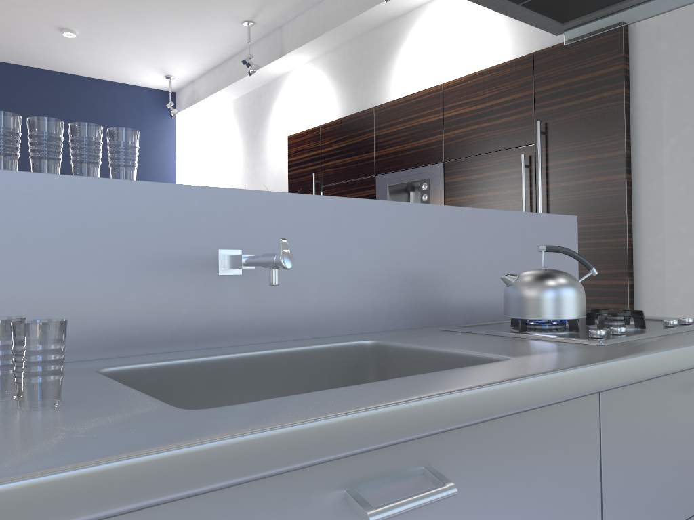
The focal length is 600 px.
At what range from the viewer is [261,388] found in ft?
4.61

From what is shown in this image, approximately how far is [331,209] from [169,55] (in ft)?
18.9

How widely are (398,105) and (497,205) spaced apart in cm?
134

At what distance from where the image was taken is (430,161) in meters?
4.66

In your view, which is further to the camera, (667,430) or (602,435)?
(667,430)

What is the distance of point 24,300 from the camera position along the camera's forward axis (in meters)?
1.20

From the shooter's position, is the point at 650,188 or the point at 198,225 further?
the point at 650,188

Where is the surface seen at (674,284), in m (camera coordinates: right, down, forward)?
(1.79, 0.14, 3.29)

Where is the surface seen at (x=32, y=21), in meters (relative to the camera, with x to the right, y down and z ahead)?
(-3.00, -2.28, 5.73)

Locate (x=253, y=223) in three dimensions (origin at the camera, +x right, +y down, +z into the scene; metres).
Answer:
(-0.24, -0.09, 1.52)

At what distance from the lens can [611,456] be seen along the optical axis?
1.22 m

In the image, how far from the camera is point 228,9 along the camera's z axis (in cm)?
553

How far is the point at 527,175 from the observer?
396cm

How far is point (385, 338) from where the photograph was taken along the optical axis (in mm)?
1602

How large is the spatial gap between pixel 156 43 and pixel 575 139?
4.58m

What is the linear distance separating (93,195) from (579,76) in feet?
10.6

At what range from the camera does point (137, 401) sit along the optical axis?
859mm

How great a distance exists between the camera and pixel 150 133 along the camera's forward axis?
25.7 ft

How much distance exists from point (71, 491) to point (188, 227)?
901 millimetres

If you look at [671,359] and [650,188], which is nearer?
[671,359]

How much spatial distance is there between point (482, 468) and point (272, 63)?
572 centimetres

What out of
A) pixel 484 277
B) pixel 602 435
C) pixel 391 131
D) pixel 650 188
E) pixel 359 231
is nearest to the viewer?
pixel 602 435

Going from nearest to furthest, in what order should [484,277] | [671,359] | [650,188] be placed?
[671,359]
[484,277]
[650,188]
